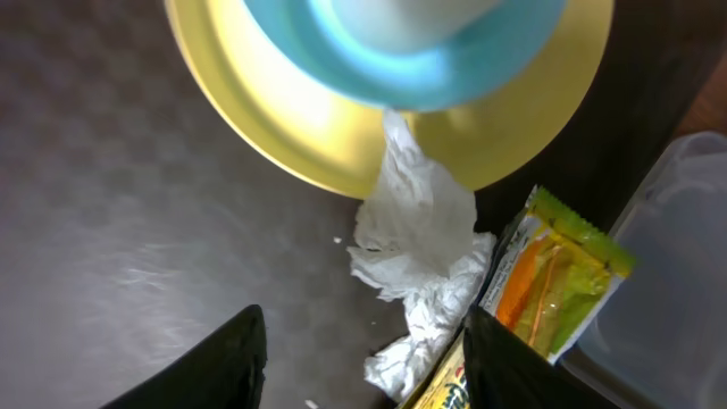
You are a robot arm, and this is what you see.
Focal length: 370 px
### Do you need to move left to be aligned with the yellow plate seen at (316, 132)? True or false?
true

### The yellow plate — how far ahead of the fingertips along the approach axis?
3.5 inches

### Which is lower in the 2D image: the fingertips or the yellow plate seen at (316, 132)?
the fingertips

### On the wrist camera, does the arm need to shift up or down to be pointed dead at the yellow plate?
up

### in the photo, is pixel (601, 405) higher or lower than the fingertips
lower

